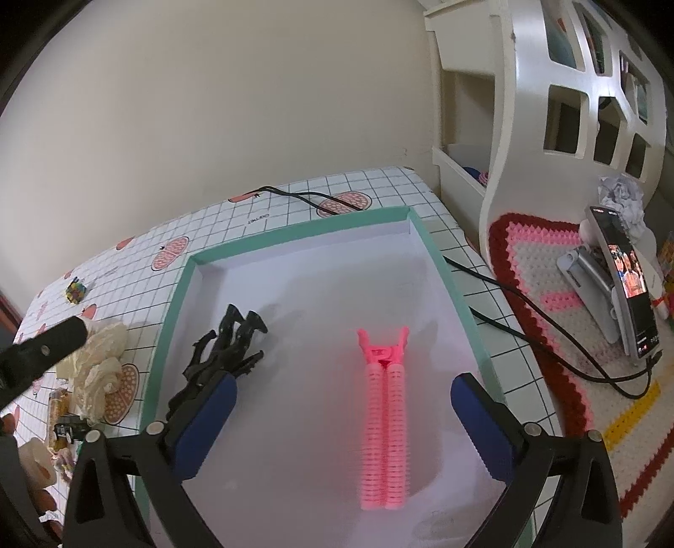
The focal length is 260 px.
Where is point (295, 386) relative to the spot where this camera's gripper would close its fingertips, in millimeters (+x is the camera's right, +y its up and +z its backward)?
(-32, -24, -36)

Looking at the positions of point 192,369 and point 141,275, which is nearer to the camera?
point 192,369

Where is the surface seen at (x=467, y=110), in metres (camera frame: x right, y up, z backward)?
(0.239, 0.354, -0.355)

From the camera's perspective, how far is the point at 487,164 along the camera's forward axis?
1.398 feet

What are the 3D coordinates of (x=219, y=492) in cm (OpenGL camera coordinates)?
(-8.0, -12.8, -11.9)

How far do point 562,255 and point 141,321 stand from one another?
1.579 ft

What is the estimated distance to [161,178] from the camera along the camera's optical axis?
0.392 meters

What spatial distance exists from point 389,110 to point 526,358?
1.407 ft

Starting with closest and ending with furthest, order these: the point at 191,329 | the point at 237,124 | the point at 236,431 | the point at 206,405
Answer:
the point at 206,405
the point at 236,431
the point at 191,329
the point at 237,124

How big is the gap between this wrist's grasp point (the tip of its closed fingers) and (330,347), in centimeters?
5.2

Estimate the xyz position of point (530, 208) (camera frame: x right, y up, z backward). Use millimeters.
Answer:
(192, 90, -201)

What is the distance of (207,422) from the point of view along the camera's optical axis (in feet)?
0.247

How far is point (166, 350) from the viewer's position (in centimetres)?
17.6

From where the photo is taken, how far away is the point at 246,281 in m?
0.236

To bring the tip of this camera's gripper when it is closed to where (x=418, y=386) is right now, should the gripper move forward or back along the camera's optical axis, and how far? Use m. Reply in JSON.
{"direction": "forward", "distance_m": 0.023}

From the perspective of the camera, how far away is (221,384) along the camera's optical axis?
0.295ft

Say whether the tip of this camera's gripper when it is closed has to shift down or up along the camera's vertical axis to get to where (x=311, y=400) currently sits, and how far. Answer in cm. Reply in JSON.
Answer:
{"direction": "down", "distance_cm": 3.0}

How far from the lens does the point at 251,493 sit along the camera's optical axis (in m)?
0.119

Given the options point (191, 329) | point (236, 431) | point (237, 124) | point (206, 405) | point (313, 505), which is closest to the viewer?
point (206, 405)

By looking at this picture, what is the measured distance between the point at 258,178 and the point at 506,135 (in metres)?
0.424

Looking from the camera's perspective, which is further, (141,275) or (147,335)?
(141,275)

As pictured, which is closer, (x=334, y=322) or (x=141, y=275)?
(x=334, y=322)

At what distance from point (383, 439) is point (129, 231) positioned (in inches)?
26.50

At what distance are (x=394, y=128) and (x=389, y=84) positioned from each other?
8.8cm

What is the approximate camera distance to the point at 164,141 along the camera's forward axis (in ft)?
1.111

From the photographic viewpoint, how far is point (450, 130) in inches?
15.32

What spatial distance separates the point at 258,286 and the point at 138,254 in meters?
0.297
